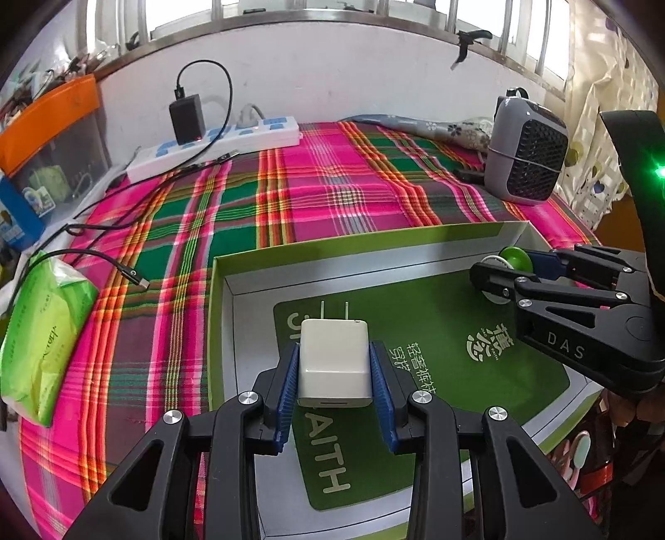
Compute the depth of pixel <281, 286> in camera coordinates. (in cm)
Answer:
about 15.8 cm
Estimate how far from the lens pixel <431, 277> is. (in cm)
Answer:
about 16.8 cm
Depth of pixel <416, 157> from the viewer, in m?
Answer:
about 0.302 m
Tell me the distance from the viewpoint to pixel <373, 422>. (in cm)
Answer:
about 11.1 cm
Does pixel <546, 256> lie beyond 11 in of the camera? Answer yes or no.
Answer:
no
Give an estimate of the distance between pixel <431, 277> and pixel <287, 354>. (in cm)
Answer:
about 11.3 cm
